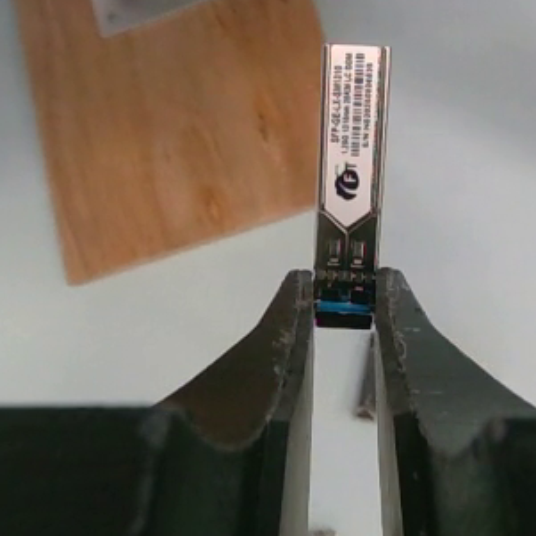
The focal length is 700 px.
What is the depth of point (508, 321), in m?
0.446
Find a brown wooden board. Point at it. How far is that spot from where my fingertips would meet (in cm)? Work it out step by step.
Where the fingertips would meet: at (346, 282), depth ~ 14.9 cm
Brown wooden board: at (177, 121), depth ~ 49.0 cm
Forward = object depth - fingertip depth = 49.0 - 14.9 = 34.1 cm
Right of the fingertips ~ -12.3 cm
Down from the fingertips ~ -7.3 cm
Straight-line distance = sqrt(forward**2 + right**2 + down**2) = sqrt(34.1**2 + (-12.3)**2 + (-7.3)**2) = 37.0 cm
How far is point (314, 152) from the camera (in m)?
0.474
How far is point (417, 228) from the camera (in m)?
0.465
